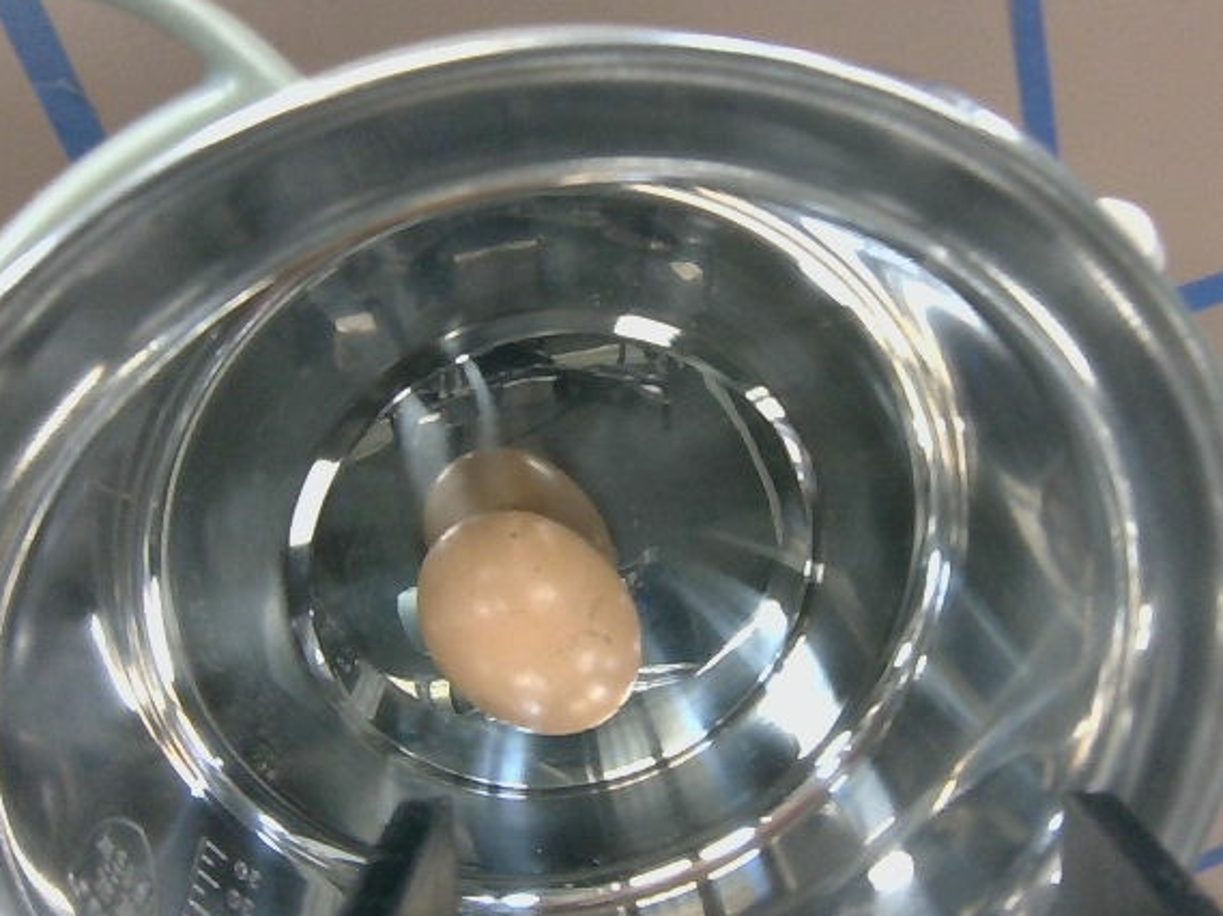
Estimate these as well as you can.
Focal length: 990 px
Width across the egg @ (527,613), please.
Around 0.055 metres.
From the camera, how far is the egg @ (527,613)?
Around 0.218 metres.
